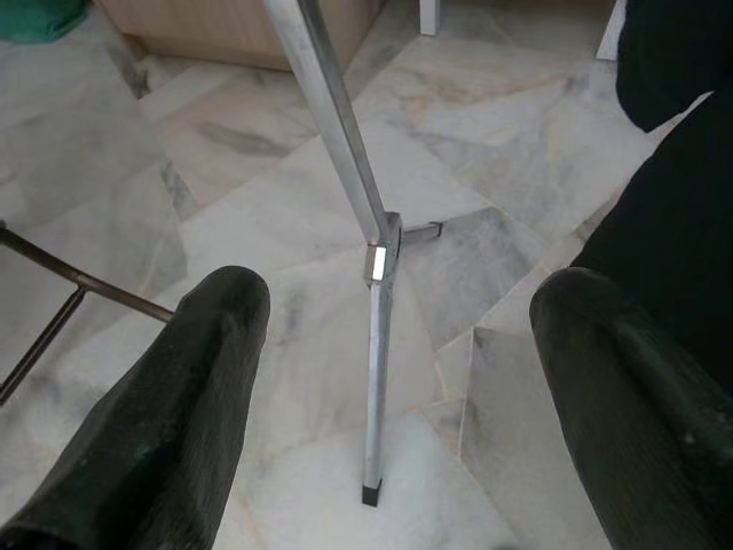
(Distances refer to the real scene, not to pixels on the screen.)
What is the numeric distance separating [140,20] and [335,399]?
37.12 inches

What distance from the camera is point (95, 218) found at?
919 mm

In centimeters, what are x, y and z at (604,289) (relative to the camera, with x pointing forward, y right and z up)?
(8.5, 4.5, -0.2)

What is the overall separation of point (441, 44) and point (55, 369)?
3.389 ft

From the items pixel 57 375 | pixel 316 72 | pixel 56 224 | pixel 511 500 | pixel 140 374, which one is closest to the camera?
pixel 140 374

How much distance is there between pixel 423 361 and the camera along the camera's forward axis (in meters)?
0.720

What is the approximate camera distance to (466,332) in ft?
2.408

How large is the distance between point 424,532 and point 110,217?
0.817 meters

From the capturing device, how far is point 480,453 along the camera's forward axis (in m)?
0.649

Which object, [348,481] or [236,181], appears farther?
[236,181]

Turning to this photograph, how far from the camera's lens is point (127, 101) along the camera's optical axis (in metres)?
1.079

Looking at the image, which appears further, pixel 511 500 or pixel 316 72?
pixel 511 500

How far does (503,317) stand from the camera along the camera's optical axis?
739 millimetres

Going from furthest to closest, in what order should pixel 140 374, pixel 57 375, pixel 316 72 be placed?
pixel 57 375 → pixel 316 72 → pixel 140 374

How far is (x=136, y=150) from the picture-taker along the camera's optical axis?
3.270 feet

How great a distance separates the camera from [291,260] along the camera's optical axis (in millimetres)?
828

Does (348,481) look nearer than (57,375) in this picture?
Yes

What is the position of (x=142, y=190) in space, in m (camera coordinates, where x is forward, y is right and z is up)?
(0.941, -0.465, 0.184)

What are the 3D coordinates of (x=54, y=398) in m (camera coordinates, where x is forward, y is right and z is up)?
(0.756, -0.523, -0.199)

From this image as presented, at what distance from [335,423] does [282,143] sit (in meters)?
0.587

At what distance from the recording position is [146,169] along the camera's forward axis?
0.968 metres

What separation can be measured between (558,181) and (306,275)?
493 millimetres

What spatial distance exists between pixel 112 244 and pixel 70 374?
0.840ft
